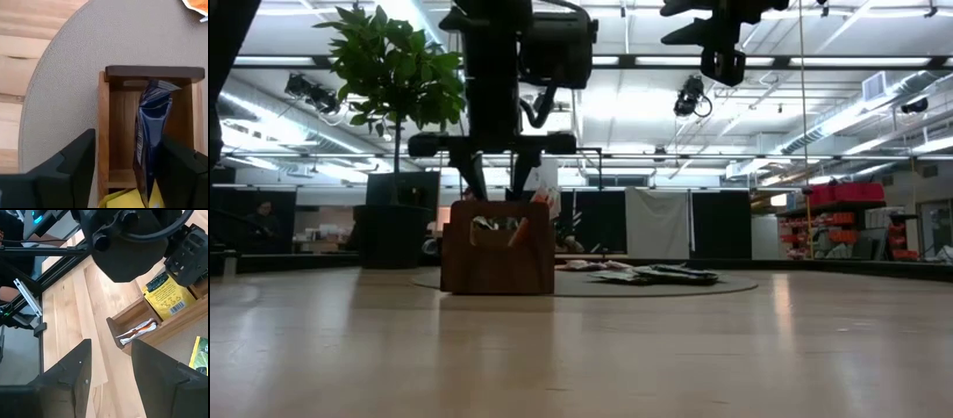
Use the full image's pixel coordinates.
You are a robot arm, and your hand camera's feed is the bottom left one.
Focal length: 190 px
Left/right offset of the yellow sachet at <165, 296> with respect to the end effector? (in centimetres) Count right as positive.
11
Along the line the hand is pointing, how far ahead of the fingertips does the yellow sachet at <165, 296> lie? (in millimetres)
228
